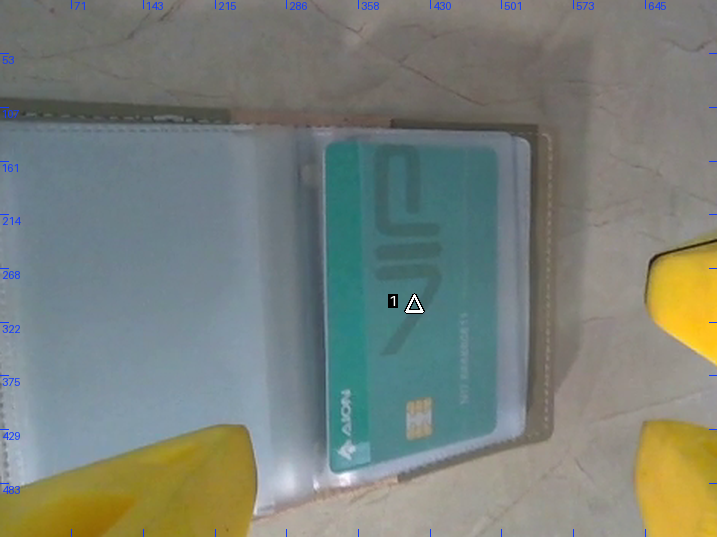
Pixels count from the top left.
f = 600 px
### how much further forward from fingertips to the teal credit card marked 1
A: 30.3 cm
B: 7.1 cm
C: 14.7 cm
B

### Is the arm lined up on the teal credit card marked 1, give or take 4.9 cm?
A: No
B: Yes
B

